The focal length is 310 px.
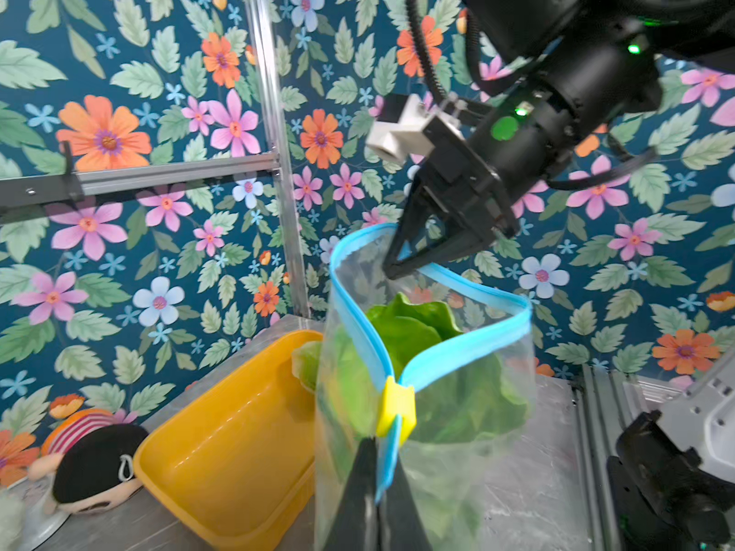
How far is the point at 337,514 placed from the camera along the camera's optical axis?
0.215 ft

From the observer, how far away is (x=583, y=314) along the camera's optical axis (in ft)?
1.925

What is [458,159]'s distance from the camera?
0.192 m

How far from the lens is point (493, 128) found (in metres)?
0.190

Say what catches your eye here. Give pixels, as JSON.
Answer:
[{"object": "small yellow slider", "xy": [396, 406]}, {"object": "clear plastic zipper bag", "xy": [472, 429]}]

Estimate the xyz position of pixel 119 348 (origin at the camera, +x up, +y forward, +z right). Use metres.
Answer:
(-0.118, 0.551, -0.425)

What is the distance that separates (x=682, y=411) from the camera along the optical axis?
0.277 metres

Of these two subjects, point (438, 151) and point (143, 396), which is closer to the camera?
point (438, 151)

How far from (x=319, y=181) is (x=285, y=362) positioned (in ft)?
1.372

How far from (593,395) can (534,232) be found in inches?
12.00

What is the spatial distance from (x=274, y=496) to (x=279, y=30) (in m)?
0.847

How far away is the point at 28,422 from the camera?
0.460m

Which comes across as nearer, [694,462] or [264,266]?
[694,462]

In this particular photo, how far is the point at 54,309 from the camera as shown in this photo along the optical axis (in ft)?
1.562

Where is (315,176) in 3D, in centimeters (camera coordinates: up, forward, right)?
(23.4, 78.4, -12.9)

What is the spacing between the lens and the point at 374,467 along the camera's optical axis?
0.079m

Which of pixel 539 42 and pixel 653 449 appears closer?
pixel 539 42

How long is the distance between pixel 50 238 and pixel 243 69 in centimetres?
47.5
